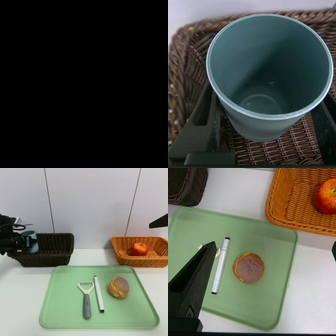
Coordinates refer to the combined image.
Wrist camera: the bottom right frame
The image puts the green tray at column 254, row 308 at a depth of 38 centimetres.
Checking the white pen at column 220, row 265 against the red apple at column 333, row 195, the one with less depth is the red apple.
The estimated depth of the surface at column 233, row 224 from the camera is 44 centimetres.
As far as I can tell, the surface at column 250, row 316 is 37 centimetres from the camera.
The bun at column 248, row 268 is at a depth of 34 centimetres.
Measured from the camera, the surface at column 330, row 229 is 29 centimetres away.
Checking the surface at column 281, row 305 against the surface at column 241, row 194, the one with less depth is the surface at column 281, row 305.
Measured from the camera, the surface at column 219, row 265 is 41 centimetres away.
